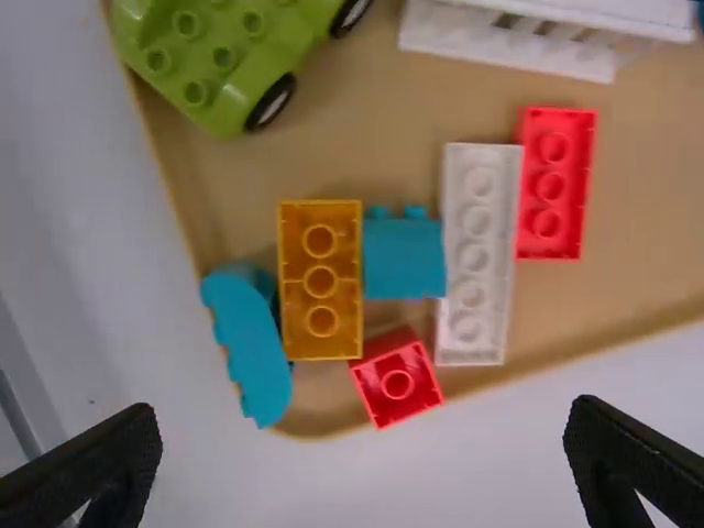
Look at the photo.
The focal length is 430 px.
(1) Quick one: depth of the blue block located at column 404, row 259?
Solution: 165mm
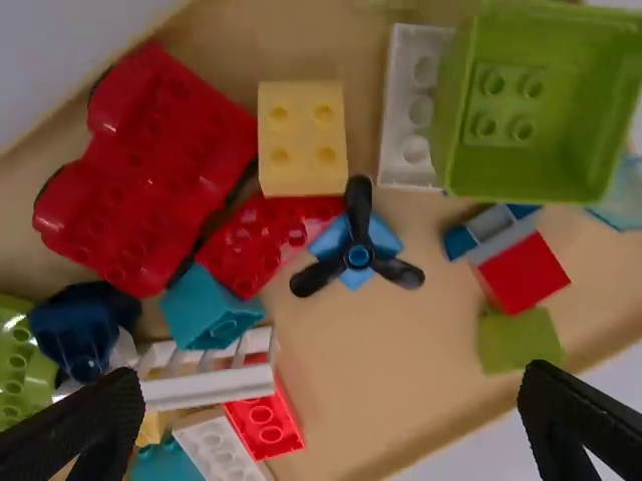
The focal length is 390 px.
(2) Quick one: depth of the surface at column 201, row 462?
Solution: 225mm
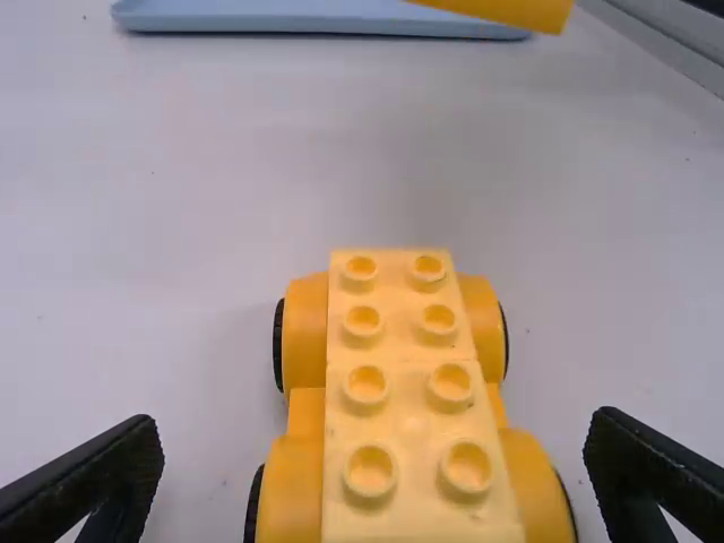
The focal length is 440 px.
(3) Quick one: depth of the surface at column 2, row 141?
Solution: 235mm
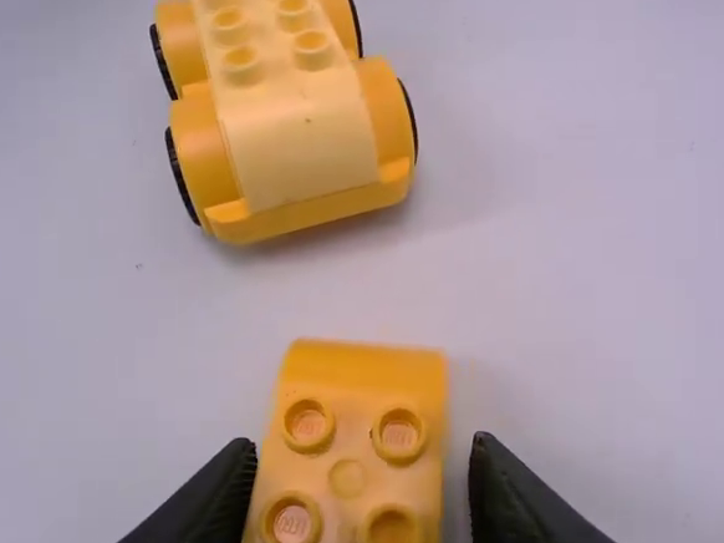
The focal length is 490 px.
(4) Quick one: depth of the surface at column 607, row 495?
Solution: 97mm
